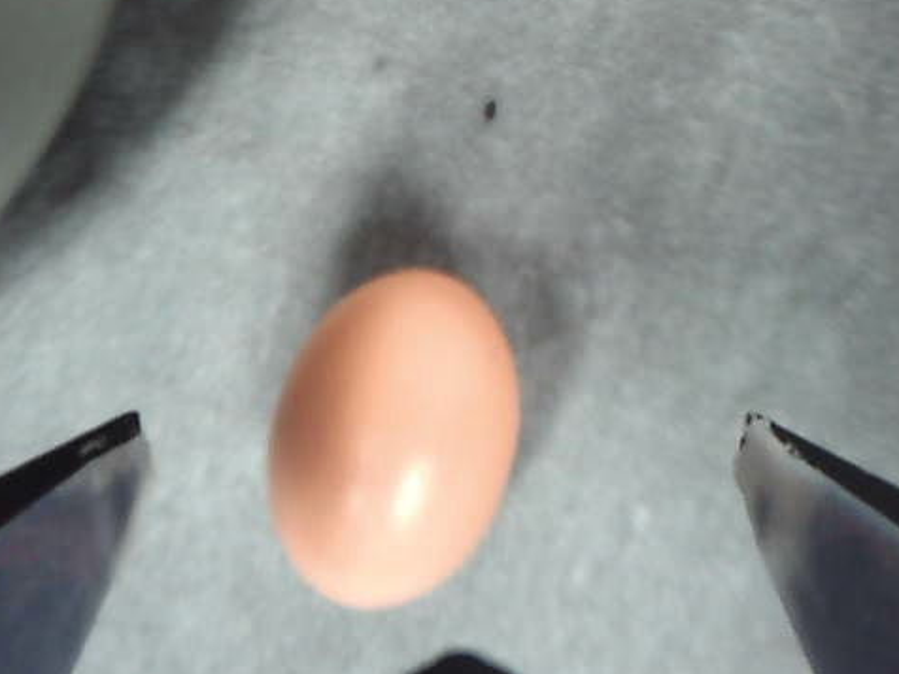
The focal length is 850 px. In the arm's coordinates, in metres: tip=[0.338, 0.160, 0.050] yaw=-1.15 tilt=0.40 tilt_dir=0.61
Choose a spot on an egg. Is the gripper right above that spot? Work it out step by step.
Egg: pixel (397, 433)
Where the gripper would land: (449, 429)
Offset right in the image: about -0.009 m
Offset up in the image: about 0.000 m
Image right, in the arm's axes = (cos(yaw), sin(yaw)) = (cos(-1.15), sin(-1.15)) = (0.408, -0.913)
Image up, in the arm's axes = (-sin(yaw), cos(yaw)) = (0.913, 0.408)
Move = offset right * image right + offset up * image up = -0.009 * (0.408, -0.913) + 0.000 * (0.913, 0.408) = (-0.004, 0.008) m
Target = tip + move = (0.338, 0.160) + (-0.004, 0.008) = (0.334, 0.168) m
Length of the move = sqrt((-0.004)^2 + 0.008^2) = 0.009 m
Lined up (within 0.02 m)? 0.009 < 0.02, so yes
